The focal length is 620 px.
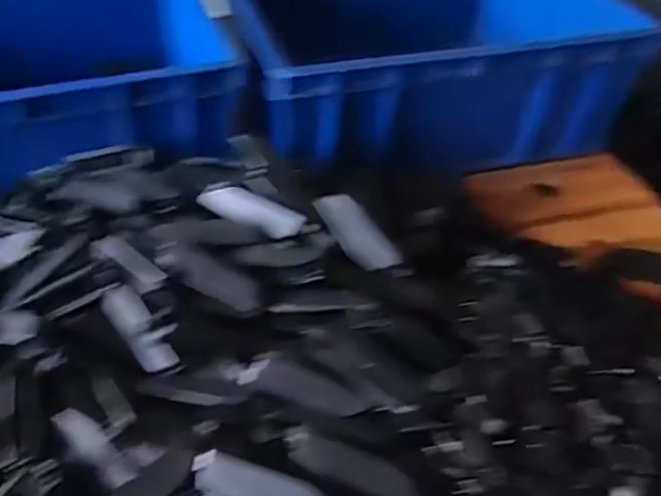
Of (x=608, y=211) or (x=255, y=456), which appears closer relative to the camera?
(x=255, y=456)

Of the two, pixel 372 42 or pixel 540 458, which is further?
pixel 372 42

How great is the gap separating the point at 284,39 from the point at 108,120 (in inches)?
18.02

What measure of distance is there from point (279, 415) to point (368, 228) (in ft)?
0.444

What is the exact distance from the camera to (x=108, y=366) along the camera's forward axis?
1.089 ft

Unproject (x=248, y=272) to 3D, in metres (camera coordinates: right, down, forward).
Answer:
(-0.049, 0.015, 0.364)

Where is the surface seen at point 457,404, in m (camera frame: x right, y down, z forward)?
(0.069, 0.087, 0.348)

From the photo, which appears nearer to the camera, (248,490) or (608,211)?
(248,490)

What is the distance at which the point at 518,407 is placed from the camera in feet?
1.157

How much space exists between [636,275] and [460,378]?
21.4 cm

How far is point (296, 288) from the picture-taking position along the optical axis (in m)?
0.367

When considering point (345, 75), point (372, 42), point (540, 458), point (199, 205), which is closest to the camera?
point (540, 458)

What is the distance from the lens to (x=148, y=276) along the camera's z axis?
1.150 feet

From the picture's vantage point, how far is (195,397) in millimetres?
327

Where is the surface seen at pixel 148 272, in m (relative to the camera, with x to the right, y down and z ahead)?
(-0.107, 0.014, 0.351)

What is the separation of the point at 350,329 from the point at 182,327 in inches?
3.82

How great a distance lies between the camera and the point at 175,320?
1.116ft

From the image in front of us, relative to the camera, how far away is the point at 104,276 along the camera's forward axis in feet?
1.151

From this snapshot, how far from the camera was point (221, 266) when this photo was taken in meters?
0.360

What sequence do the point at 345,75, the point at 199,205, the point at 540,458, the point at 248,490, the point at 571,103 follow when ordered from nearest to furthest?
the point at 248,490 < the point at 540,458 < the point at 199,205 < the point at 345,75 < the point at 571,103

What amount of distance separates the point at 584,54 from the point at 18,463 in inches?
20.75

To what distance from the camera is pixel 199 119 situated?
1.549 ft

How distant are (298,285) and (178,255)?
73mm
